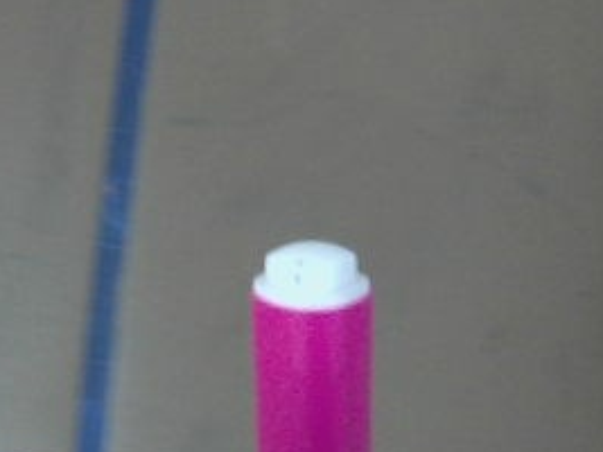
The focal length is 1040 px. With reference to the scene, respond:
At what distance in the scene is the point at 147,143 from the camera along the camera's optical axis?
331mm

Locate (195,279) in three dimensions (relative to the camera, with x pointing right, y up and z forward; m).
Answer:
(-0.034, -0.017, 0.333)

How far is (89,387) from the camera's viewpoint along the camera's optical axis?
0.33m

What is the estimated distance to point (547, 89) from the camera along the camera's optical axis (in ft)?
1.10

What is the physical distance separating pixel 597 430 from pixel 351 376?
0.738 feet

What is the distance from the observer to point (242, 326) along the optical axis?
33.4cm

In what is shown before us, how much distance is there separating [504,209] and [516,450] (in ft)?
0.25

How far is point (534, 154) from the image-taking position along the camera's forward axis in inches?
13.18

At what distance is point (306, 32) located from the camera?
1.086 ft

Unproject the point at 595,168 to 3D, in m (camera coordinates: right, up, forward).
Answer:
(0.093, 0.018, 0.336)

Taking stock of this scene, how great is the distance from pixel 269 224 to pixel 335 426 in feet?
0.65

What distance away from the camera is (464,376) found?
1.105ft

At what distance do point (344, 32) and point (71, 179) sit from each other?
9.9 cm

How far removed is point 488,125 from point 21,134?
14.9cm

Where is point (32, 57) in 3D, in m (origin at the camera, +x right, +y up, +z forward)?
(-0.086, 0.054, 0.328)

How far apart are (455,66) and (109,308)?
5.28 inches

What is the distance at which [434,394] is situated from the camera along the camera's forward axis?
337mm

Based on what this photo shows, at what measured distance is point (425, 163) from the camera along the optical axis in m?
0.33
